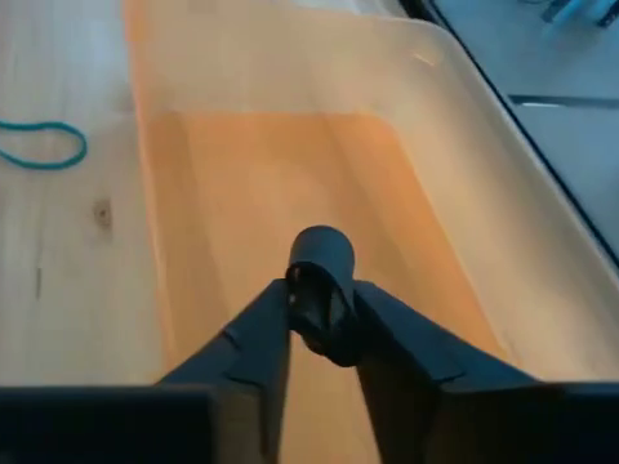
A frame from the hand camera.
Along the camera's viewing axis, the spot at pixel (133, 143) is 22.3 centimeters out.
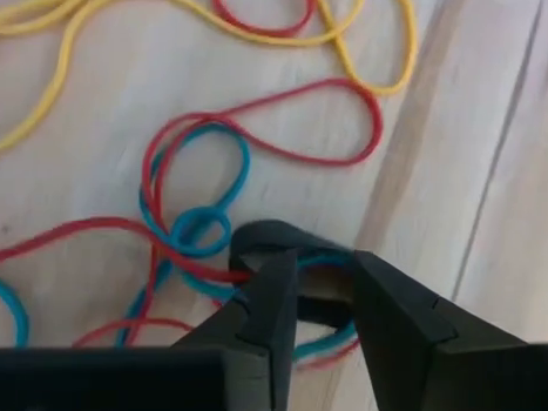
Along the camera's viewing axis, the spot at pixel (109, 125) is 11.5 centimeters out.
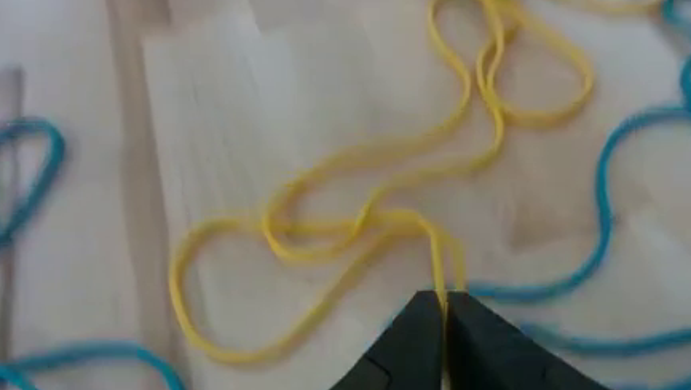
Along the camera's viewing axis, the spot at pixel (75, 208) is 16.4 centimeters out.
